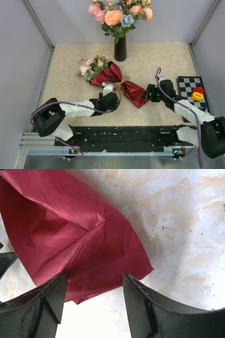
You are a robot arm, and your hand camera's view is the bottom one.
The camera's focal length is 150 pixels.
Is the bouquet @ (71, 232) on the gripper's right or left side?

Left

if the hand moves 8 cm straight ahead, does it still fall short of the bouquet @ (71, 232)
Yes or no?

No

